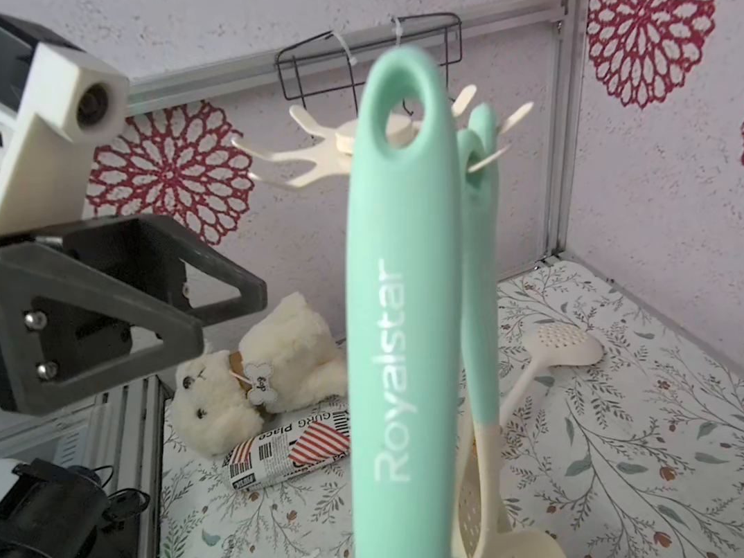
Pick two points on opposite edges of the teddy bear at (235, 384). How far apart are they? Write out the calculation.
Physical size ~ 21.9 cm
Opposite edges: (171, 417), (331, 337)
Apparent size = sqrt((331 - 171)**2 + (417 - 337)**2) = 179 px
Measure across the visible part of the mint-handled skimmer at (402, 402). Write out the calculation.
Physical size ~ 1.6 cm
Opposite edges: (349, 401), (456, 403)
Apparent size = sqrt((456 - 349)**2 + (403 - 401)**2) = 107 px
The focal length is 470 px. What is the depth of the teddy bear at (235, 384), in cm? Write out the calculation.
Depth = focal length * physical size / apparent size = 470 * 21.9 / 179 = 57.5 cm
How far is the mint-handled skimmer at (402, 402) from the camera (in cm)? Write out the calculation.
Depth = focal length * physical size / apparent size = 470 * 1.6 / 107 = 7.0 cm
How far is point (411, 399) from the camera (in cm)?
6.7
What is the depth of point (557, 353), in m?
0.653
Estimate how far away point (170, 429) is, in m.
0.650
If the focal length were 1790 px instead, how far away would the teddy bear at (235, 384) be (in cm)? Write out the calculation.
Depth = focal length * physical size / apparent size = 1790 * 21.9 / 179 = 219.0 cm
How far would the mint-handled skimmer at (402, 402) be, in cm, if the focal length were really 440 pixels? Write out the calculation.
Depth = focal length * physical size / apparent size = 440 * 1.6 / 107 = 6.6 cm
